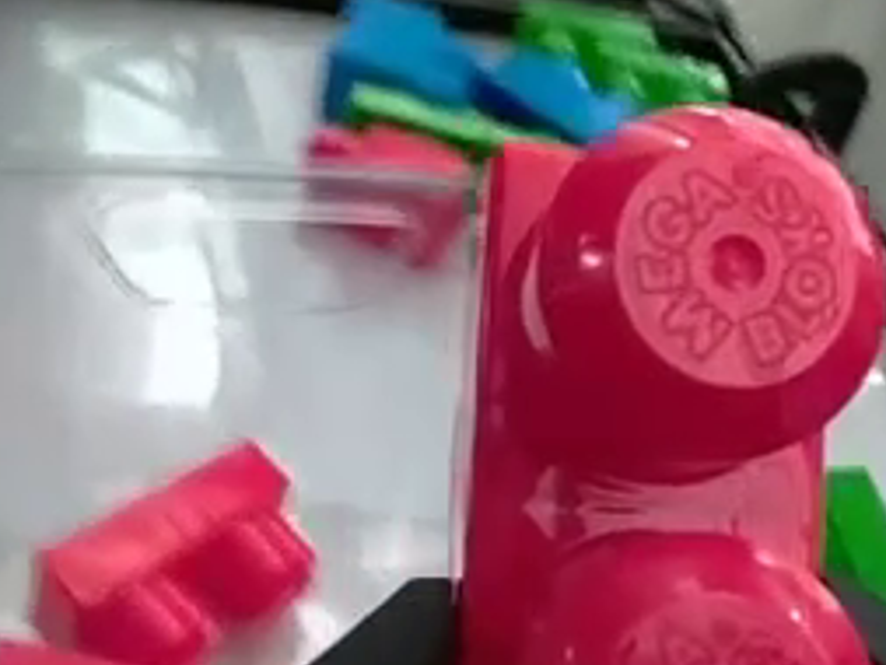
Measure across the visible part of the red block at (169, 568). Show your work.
Physical size ~ 4.0 cm
Edges: (133, 501), (211, 646)
Size in the image = sqrt((211 - 133)**2 + (646 - 501)**2) = 165 px
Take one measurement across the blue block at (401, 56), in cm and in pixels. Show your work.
Physical size ~ 6.5 cm
Edges: (327, 56), (474, 56)
Size in the image = 474 - 327 = 147 px
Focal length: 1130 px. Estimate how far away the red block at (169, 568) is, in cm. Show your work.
Distance from the camera = focal length * physical size / size in the image = 1130 * 4.0 / 165 = 27.4 cm
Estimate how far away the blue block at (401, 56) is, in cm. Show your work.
Distance from the camera = focal length * physical size / size in the image = 1130 * 6.5 / 147 = 50.0 cm
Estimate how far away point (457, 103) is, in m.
0.472
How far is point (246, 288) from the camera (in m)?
0.402
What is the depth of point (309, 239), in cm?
43.0
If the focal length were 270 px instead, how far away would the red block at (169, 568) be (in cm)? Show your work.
Distance from the camera = focal length * physical size / size in the image = 270 * 4.0 / 165 = 6.5 cm
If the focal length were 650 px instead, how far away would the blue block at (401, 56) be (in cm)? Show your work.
Distance from the camera = focal length * physical size / size in the image = 650 * 6.5 / 147 = 28.7 cm
